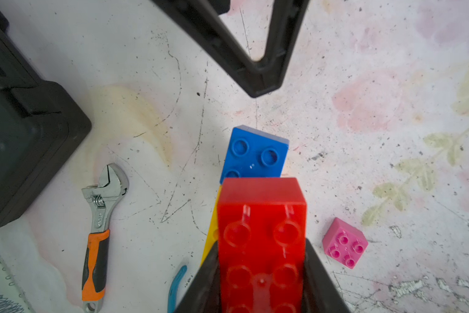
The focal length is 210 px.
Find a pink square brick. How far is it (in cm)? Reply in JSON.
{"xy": [344, 240], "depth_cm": 20.6}
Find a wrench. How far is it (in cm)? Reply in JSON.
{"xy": [103, 195], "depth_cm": 25.0}
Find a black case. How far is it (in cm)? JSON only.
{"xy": [29, 125], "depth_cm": 19.7}
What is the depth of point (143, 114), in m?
0.246
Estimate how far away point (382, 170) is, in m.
0.213
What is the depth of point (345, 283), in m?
0.231
